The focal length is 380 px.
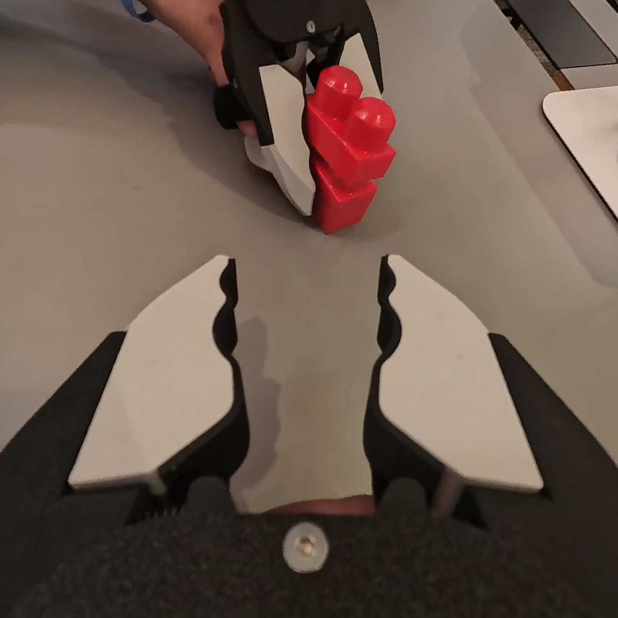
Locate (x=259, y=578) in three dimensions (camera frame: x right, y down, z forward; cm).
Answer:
(-0.6, 3.3, 4.8)

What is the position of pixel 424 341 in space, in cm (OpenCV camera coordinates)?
(2.7, 0.7, 8.9)

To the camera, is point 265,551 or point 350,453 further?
point 350,453

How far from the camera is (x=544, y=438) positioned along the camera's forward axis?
0.069m

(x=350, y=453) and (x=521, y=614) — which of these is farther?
(x=350, y=453)

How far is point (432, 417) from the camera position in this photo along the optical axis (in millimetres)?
72

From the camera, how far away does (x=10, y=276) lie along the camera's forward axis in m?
0.219

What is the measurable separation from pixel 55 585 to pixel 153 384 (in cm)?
3.5

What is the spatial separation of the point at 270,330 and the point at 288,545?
0.610ft

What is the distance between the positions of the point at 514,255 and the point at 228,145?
236 millimetres

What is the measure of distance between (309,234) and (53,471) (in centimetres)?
22.1

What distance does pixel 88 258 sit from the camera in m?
0.231

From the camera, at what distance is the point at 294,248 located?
0.259m

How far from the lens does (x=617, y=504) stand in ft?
0.195

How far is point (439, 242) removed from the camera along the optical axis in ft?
0.925

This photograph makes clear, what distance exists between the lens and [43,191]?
24.1cm

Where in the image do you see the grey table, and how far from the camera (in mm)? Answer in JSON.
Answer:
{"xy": [7, 226], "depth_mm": 229}
